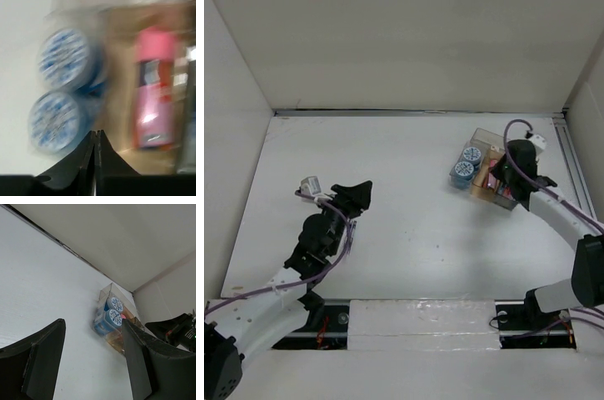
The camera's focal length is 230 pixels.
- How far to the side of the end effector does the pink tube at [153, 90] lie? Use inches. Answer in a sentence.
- The side offset from the fingertips to the pink tube at [153, 90] works out to 2.1 in right.
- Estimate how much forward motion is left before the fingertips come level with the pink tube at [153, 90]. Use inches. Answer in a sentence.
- Along where the gripper points, the separation between its tips and the pink tube at [153, 90] is 2.9 in.
